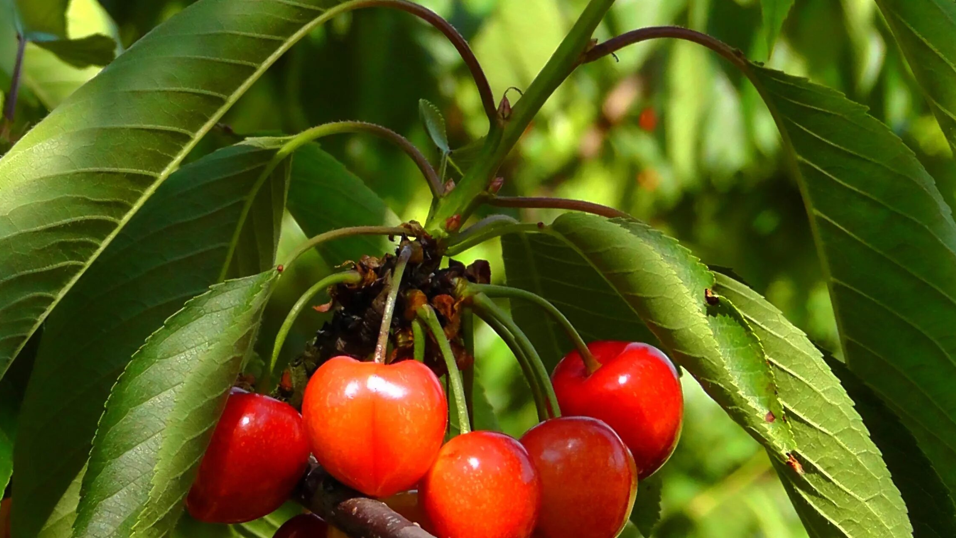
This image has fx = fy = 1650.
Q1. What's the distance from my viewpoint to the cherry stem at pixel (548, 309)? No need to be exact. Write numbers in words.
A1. Two hundred eighty millimetres

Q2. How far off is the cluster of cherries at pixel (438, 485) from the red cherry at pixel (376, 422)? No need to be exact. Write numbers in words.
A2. Fifteen millimetres

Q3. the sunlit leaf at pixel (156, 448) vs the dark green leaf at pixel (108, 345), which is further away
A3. The dark green leaf

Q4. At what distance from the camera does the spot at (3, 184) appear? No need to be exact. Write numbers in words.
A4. Two hundred forty-nine millimetres

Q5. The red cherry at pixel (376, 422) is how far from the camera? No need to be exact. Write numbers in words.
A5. Two hundred forty-three millimetres

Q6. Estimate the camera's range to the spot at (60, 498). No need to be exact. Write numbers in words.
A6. Two hundred seventy-one millimetres

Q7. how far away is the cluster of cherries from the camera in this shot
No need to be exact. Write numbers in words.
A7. Two hundred forty-nine millimetres

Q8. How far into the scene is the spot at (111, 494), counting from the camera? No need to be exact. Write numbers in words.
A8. Two hundred forty-one millimetres

